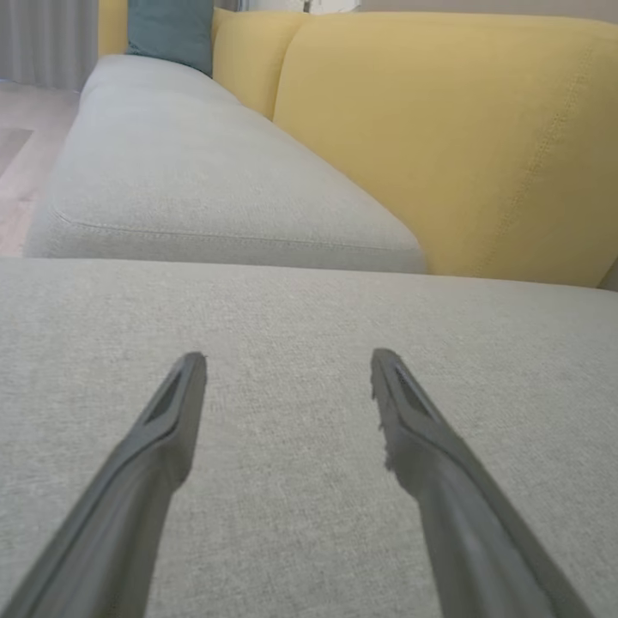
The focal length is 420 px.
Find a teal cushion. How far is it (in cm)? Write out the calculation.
Location: (169, 22)
Edges: (128, 35), (210, 37)
Apparent size = sqrt((210 - 128)^2 + (37 - 35)^2) = 82 px
Physical size ≈ 43.3 cm
Depth = focal length * physical size / apparent size = 420 * 43.3 / 82 = 221.8 cm
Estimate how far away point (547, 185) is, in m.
0.570
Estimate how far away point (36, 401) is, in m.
0.194
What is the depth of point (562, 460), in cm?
22.7
